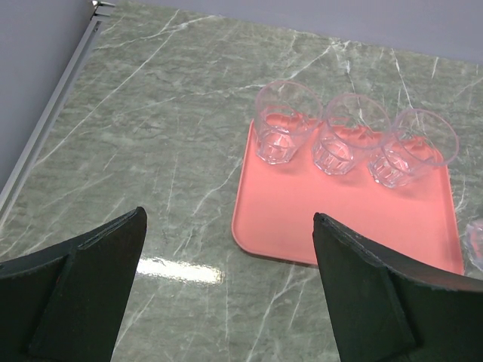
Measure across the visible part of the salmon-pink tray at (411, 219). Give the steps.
Physical size ≈ 30.7 cm
Edge pixels: (239, 185), (456, 225)
Apparent size = √((456 - 239)² + (225 - 185)²) = 221 px
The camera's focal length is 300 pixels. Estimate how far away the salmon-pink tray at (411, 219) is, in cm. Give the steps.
Depth = focal length · physical size / apparent size = 300 · 30.7 / 221 = 41.7 cm
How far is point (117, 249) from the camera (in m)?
0.116
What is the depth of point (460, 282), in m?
0.065
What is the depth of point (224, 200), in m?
0.401
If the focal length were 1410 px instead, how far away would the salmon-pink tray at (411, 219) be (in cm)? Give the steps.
Depth = focal length · physical size / apparent size = 1410 · 30.7 / 221 = 195.9 cm
